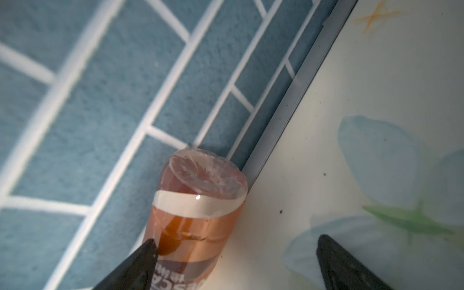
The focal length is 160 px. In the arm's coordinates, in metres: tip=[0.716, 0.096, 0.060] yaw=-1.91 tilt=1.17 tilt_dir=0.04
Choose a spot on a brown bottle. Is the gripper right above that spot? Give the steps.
Brown bottle: pixel (192, 194)
Spot straight below the gripper: (267, 248)
Error right in the image ≈ -0.004 m
Error up in the image ≈ 0.022 m
Image right, in the arm's axes = (cos(yaw), sin(yaw)) = (cos(-1.91), sin(-1.91)) = (-0.333, -0.943)
Image up, in the arm's axes = (-sin(yaw), cos(yaw)) = (0.943, -0.333)
Move = error right × image right + error up × image up = -0.004 × (-0.333, -0.943) + 0.022 × (0.943, -0.333) = (0.022, -0.004) m
Target = tip + move = (0.716, 0.096) + (0.022, -0.004) = (0.738, 0.092) m
Length of the move = √(0.022² + (-0.004)²) = 0.022 m
Lined up (within 0.02 m)? 0.022 ≥ 0.02, so no
